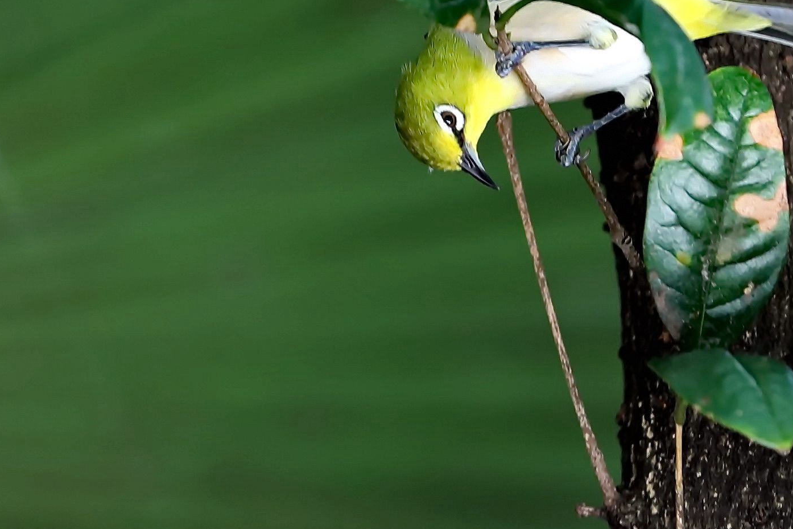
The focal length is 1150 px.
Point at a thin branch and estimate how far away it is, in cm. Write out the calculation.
Pixel: (553, 315)
Edge pixels: (498, 114), (612, 509)
Size in pixels = √((612 - 498)² + (509 - 114)²) = 411 px
Physical size ≈ 9.1 cm
Distance = focal length · physical size / size in pixels = 1150 · 9.1 / 411 = 25.5 cm
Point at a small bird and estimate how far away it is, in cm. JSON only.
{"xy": [568, 52], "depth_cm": 27.5}
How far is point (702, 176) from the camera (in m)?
0.237
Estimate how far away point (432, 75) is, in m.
0.286
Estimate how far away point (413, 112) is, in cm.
29.1
